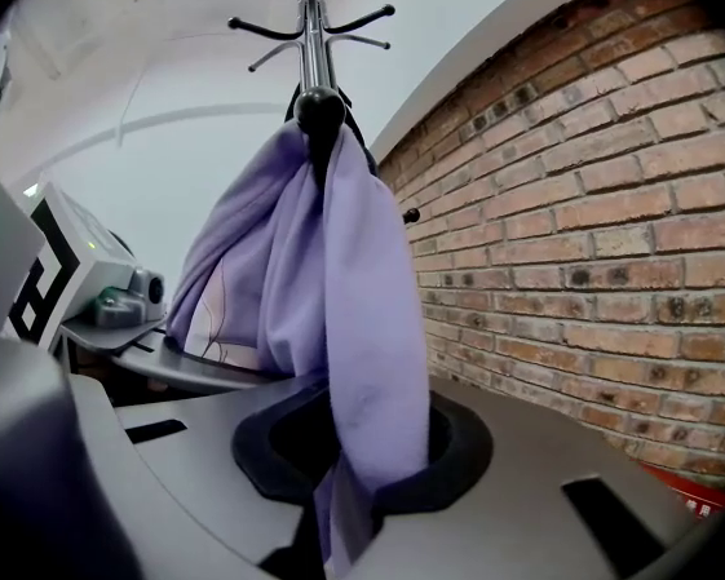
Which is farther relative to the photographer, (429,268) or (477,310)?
(429,268)

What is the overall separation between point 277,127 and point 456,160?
3.732 feet

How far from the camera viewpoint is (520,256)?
1.202 feet

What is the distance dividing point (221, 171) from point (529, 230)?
137.5cm

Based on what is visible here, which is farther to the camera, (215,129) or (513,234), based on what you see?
(215,129)

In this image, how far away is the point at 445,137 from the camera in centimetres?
46.2

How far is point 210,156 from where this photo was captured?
804 millimetres

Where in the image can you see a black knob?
[318,110]

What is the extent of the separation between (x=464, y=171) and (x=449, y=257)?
0.845ft

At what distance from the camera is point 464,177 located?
1.477ft

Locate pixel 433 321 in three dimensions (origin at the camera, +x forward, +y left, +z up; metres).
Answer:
(0.684, -0.256, -0.114)

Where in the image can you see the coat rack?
(310, 23)

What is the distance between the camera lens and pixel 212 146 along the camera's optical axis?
800 millimetres

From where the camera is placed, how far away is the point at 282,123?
933 millimetres

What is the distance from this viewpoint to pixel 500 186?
367 mm

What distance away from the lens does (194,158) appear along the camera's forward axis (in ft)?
2.52

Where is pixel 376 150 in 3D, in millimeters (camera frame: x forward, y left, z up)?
(622, -54, 518)

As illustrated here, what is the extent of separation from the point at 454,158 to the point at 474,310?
0.44 meters

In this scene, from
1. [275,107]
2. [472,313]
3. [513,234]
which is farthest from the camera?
[275,107]
